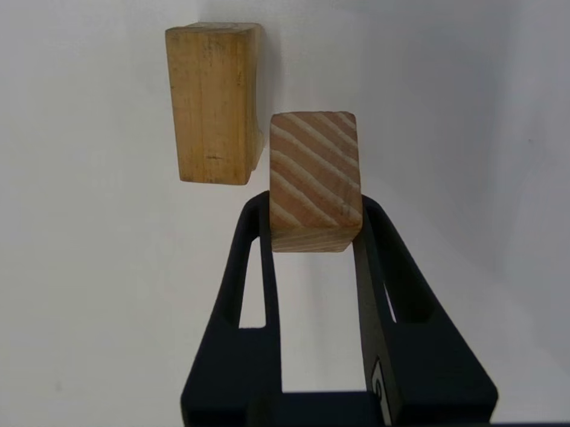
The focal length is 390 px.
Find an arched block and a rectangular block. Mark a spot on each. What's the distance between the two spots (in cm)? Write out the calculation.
Arched block: pixel (210, 102), depth ~ 14.5 cm
Rectangular block: pixel (316, 177), depth ~ 11.0 cm
Offset in the image plane ~ 4.9 cm
Depth offset = 14.5 - 11.0 = 3.5 cm
Distance = sqrt(offset in the image plane**2 + depth offset**2) = sqrt(4.9**2 + 3.5**2) = 6.0 cm
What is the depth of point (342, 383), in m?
0.295
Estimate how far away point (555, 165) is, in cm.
18.7
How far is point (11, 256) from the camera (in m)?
0.268
